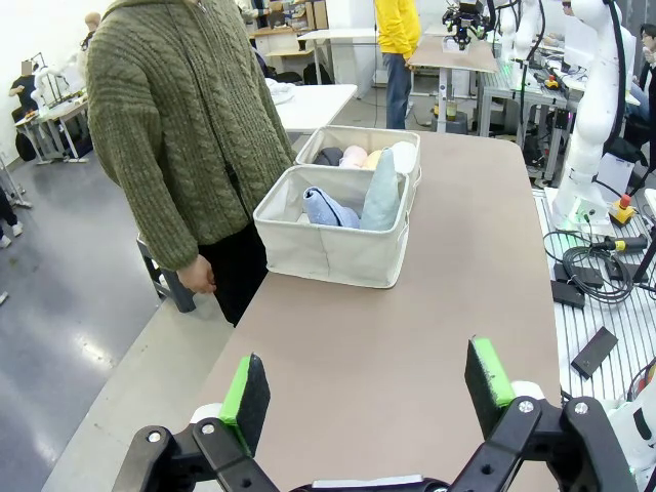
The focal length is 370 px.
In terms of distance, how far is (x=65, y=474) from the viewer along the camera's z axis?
1.112 metres

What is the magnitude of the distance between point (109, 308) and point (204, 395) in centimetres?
163.8

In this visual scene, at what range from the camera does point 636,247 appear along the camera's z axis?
924 millimetres

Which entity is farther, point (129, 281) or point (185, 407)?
point (129, 281)

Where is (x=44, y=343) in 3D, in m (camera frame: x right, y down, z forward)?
(-1.526, 0.498, 1.621)

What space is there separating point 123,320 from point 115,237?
0.779 metres

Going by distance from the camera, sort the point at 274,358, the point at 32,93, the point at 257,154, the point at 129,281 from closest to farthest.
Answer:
the point at 274,358
the point at 257,154
the point at 129,281
the point at 32,93

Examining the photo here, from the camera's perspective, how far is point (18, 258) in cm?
214.1

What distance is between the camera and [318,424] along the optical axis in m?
0.522

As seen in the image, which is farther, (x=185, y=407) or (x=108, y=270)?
(x=108, y=270)

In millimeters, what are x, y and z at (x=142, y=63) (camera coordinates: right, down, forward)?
(-304, -327, 529)

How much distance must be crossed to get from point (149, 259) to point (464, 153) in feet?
5.148

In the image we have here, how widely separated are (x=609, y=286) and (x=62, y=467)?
2132 mm

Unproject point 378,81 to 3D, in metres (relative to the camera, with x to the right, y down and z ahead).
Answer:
(0.695, -2.053, 4.076)

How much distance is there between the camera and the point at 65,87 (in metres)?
3.522

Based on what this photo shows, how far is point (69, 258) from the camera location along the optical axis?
2143mm

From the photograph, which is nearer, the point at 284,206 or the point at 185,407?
the point at 284,206

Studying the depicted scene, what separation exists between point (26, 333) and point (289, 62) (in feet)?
12.770

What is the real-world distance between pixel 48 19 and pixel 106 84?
4.980 m

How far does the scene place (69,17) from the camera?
340.8cm

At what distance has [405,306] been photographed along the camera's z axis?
27.34 inches

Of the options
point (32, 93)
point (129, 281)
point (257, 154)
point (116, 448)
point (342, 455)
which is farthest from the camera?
point (32, 93)

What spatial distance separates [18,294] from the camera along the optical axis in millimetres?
1875
